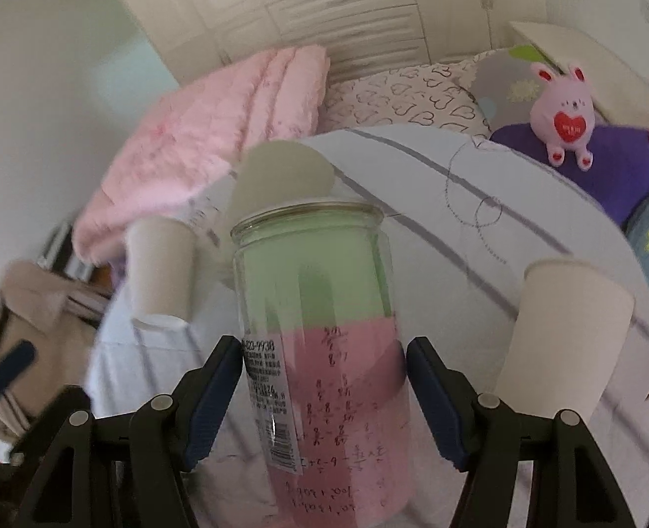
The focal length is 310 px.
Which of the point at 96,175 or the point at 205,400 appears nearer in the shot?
the point at 205,400

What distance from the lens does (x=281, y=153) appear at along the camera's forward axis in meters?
0.209

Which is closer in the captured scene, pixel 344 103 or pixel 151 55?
pixel 344 103

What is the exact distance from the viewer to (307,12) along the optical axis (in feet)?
4.074

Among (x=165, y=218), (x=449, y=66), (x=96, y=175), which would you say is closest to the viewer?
(x=165, y=218)

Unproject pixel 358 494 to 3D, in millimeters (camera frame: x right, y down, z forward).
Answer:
(12, 79, 83)

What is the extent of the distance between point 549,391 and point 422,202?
16.9 centimetres

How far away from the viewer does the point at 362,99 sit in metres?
1.107

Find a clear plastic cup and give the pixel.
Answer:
(324, 351)

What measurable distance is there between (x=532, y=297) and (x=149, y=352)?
302 mm

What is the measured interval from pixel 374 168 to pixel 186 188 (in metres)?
0.616

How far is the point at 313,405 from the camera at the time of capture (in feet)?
0.289

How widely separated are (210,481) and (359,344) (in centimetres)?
17.7

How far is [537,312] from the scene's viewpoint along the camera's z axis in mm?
115

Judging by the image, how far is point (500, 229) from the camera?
0.631 ft

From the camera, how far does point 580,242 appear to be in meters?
0.162

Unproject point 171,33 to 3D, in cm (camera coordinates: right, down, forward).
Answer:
(-94.1, -143.1, 131.3)

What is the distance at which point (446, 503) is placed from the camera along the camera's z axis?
0.121 meters
